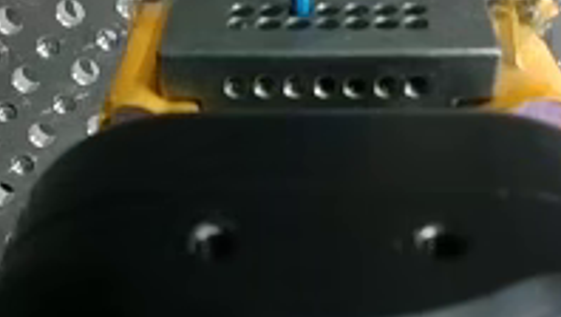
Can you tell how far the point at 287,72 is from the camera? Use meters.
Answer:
About 0.129 m
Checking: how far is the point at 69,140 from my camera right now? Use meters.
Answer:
About 0.302 m
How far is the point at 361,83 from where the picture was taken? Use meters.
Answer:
About 0.131 m
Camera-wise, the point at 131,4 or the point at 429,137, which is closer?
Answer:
The point at 429,137
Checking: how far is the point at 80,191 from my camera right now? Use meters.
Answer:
About 0.083 m
